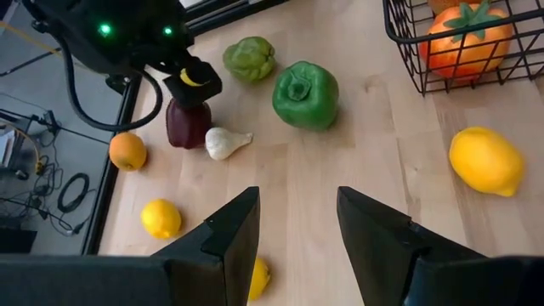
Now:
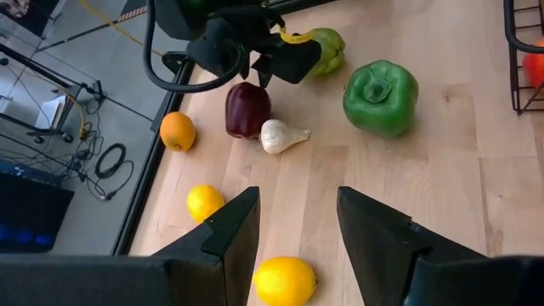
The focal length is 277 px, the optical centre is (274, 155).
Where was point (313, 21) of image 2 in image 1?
[246, 30]
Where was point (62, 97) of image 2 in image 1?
[10, 132]
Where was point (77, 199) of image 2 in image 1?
[41, 238]
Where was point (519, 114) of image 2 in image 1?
[423, 95]
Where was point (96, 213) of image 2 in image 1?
[64, 250]
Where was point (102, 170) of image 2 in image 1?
[65, 203]
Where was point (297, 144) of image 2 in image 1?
[242, 147]
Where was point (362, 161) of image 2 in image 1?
[300, 155]
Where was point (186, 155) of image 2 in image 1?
[139, 174]
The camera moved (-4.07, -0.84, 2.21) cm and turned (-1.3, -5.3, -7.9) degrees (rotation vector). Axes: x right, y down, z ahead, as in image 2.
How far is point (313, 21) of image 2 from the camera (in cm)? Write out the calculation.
Same point in image 1: (246, 30)
Lens distortion: small
Without the rotation = (246, 30) rotated by (1.3, 5.3, 7.9) degrees = (289, 22)
Parallax in x = 289 - 313 = -24 px
Pixels from centre = 289 - 274 = 15 px
Depth = (focal length × move right - pixels from centre × move ahead) / parallax = (277 × (-4.07) - 15 × 2.21) / (-24) = (-1127.39 - 33.15) / (-24) = -1160.54 / (-24) = 48.4 cm
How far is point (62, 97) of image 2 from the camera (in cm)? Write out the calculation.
Same point in image 1: (10, 132)
Lens distortion: small
Without the rotation = (10, 132) rotated by (1.3, 5.3, 7.9) degrees = (60, 96)
Parallax in x = 60 - 62 = -2 px, too small to triangulate
Depth ≈ 266.3 cm
